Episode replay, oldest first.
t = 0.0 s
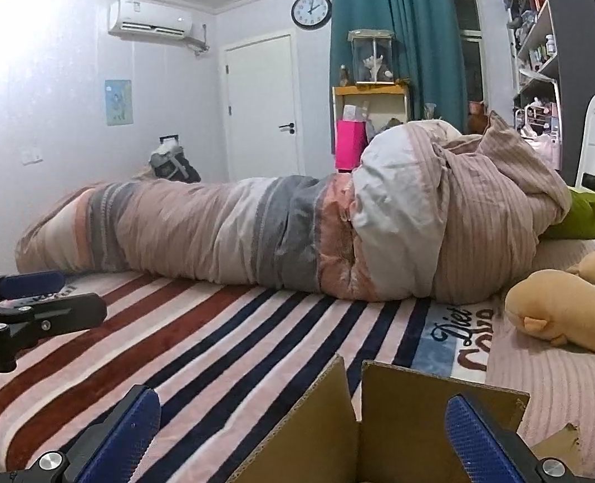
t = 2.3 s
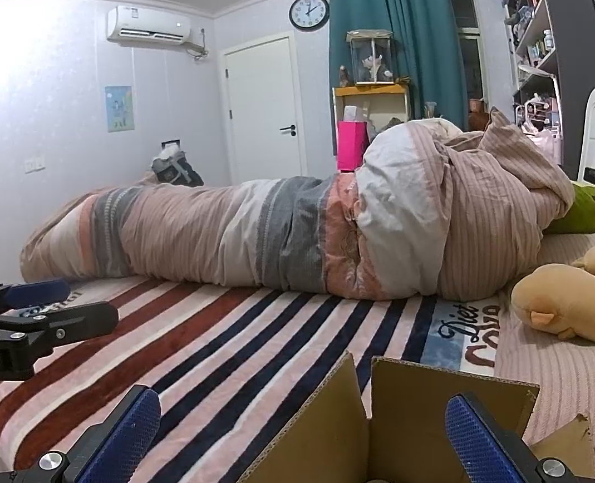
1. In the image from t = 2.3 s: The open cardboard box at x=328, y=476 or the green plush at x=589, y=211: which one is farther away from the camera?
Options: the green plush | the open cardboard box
the green plush
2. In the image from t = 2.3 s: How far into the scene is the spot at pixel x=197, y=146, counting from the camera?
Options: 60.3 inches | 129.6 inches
129.6 inches
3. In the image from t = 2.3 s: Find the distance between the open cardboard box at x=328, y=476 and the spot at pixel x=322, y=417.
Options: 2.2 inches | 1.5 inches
2.2 inches
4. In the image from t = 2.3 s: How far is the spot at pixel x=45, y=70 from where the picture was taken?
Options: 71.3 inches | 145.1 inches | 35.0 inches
71.3 inches
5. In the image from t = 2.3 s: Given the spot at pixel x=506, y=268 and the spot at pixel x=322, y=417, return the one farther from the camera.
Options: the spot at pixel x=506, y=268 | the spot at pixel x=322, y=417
the spot at pixel x=506, y=268
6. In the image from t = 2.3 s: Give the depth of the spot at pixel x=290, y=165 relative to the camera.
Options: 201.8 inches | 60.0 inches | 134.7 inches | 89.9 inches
134.7 inches
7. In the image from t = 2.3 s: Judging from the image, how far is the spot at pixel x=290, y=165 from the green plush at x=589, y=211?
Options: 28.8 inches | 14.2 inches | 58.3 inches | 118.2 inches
118.2 inches
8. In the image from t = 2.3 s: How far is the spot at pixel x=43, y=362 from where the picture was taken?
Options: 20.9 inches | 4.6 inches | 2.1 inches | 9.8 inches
20.9 inches
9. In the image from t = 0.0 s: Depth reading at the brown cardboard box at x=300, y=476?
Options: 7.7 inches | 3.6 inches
7.7 inches
